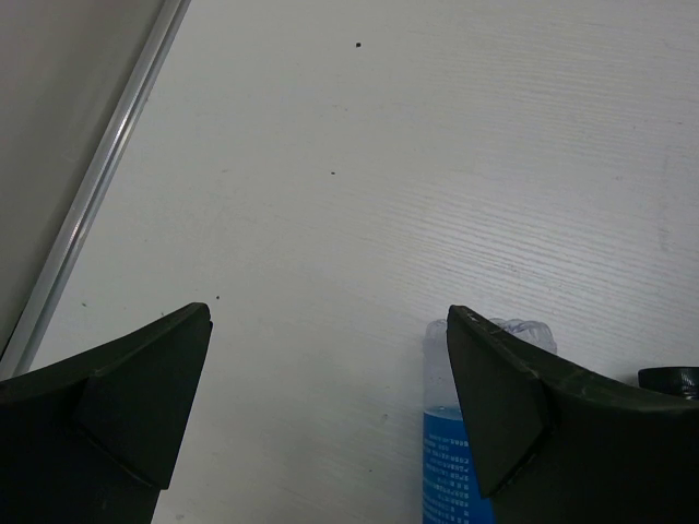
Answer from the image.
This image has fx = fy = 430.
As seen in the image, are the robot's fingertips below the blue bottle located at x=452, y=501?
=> no
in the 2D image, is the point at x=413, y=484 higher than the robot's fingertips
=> no
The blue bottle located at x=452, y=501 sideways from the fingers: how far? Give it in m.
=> 0.053 to the right
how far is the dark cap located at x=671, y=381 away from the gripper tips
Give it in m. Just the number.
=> 0.167
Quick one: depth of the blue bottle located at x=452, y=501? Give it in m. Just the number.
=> 0.182
